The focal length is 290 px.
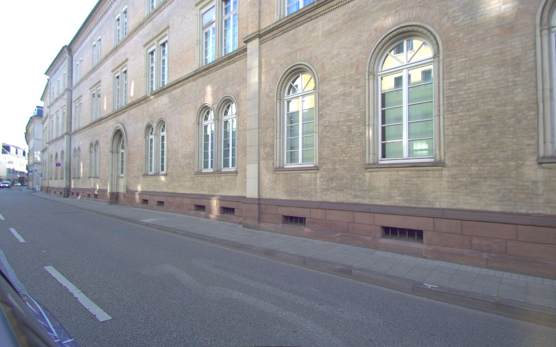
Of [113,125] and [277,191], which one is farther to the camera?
[113,125]

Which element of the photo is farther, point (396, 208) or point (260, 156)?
point (260, 156)

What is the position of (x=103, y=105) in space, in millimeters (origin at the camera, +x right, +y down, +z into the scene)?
(-12345, -4739, 20934)

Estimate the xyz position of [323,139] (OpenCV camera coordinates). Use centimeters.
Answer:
(126, -82, 728)

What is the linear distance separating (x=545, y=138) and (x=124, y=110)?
1919 centimetres

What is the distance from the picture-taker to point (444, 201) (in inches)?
212

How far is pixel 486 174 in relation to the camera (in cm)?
498

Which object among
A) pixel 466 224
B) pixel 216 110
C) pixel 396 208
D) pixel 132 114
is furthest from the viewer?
pixel 132 114

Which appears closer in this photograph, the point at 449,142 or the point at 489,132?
the point at 489,132

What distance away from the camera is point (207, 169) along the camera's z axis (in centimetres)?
1177

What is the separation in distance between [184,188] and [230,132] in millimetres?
3576

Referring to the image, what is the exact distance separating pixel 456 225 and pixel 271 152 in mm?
4934

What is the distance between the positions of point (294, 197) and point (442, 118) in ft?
13.0

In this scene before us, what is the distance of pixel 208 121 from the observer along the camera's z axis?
38.8 feet

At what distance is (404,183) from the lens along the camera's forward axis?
5.91 meters

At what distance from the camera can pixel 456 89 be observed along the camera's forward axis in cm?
532

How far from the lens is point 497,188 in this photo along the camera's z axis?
15.9 feet

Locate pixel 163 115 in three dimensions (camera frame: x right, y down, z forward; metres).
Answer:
(-5.42, -2.73, 14.18)

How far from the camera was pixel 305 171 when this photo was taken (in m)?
7.66

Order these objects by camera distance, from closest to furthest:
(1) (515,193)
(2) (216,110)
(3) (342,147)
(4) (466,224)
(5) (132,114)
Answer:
(1) (515,193) → (4) (466,224) → (3) (342,147) → (2) (216,110) → (5) (132,114)

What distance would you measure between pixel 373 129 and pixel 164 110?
36.0 ft

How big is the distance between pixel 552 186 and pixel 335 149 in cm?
387

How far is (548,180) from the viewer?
4425 millimetres
